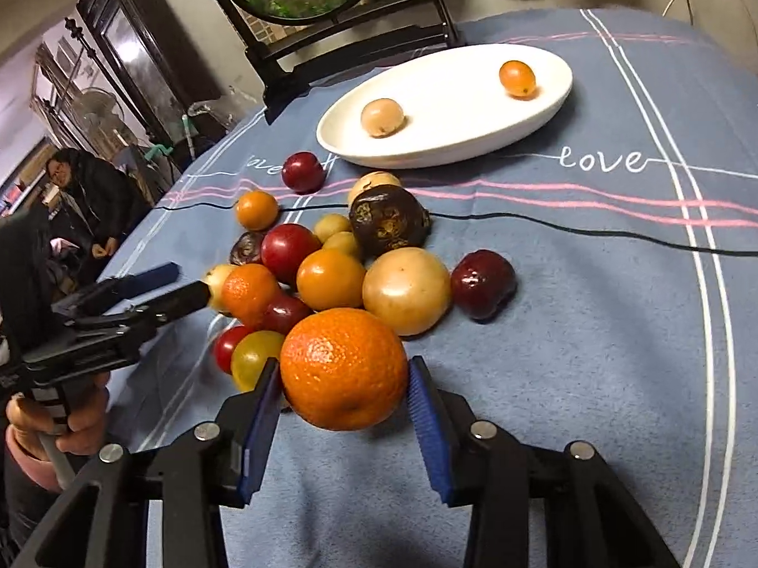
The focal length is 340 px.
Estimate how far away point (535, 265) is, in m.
0.157
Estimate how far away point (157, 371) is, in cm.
24.6
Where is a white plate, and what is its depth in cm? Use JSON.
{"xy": [457, 108], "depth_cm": 29.0}
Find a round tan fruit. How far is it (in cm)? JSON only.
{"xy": [405, 291], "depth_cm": 15.7}
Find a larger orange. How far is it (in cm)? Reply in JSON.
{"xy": [344, 361], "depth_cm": 10.5}
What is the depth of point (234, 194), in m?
0.394
